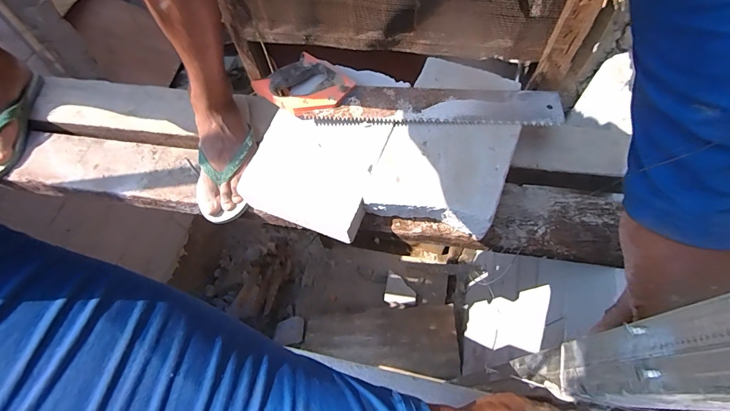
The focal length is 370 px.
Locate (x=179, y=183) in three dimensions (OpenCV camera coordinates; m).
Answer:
(-0.344, -0.040, 0.691)

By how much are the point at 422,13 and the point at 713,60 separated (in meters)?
0.831

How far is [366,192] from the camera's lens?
58.8 cm

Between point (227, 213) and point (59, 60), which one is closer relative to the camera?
point (227, 213)

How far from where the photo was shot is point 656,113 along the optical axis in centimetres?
20.5

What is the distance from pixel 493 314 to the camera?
2.061 metres

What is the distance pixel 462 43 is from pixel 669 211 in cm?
86.1

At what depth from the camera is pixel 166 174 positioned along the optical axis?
0.710 metres

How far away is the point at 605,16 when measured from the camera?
783mm

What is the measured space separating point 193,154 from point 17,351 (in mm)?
670

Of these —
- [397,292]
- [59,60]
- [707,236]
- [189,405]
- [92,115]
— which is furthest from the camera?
[397,292]

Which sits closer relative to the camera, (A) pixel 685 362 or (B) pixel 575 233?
(A) pixel 685 362

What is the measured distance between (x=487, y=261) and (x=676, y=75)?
1735 millimetres

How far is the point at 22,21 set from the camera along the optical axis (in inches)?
45.66

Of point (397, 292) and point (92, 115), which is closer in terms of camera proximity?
point (92, 115)

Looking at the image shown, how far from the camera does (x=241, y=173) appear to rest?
0.654 metres

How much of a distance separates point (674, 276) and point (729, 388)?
0.104 metres

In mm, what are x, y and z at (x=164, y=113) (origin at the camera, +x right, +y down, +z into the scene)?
(-413, -188, 767)

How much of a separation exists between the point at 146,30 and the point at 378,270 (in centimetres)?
195.2

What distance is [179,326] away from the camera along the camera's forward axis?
146 millimetres

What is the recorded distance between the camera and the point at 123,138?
2.464 ft

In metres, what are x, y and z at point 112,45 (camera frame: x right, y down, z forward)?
(-1.242, -0.789, 1.838)

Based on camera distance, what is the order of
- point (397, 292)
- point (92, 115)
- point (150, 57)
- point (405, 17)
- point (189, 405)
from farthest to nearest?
point (397, 292) → point (150, 57) → point (405, 17) → point (92, 115) → point (189, 405)
